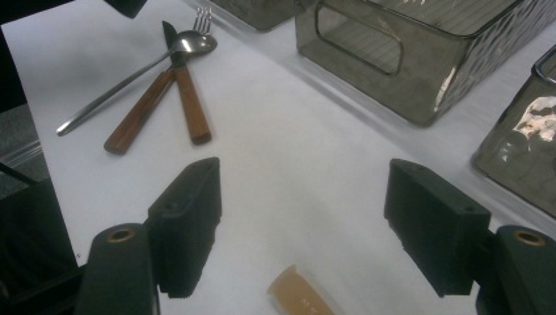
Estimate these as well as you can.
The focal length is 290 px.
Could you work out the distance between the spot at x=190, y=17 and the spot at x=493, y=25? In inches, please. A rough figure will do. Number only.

13

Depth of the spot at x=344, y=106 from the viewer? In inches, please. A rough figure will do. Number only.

9

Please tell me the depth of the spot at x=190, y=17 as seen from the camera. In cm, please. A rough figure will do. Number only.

35

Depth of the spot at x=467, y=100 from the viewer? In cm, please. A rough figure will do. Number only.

23

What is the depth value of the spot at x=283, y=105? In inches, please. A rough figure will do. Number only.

10

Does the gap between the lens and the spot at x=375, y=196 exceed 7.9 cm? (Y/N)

Y

